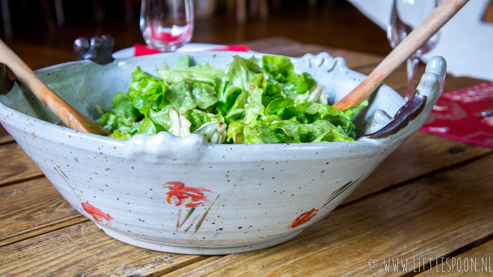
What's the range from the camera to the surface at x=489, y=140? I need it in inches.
~30.4 inches
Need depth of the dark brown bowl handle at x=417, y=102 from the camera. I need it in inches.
~18.7 inches
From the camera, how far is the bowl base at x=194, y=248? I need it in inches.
~20.7 inches
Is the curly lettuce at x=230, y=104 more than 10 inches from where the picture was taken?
yes
